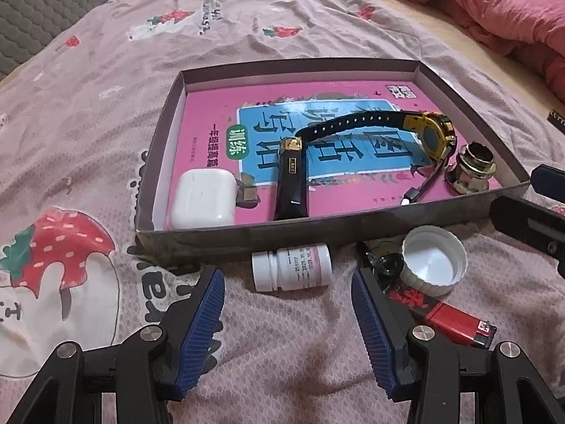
Question: The pill bottle seen at column 291, row 268 less wide than 50 millimeters?
Answer: yes

Question: I'd like the real length of the pill bottle seen at column 291, row 268, please. (Unit: mm) No need to be exact.
Answer: 45 millimeters

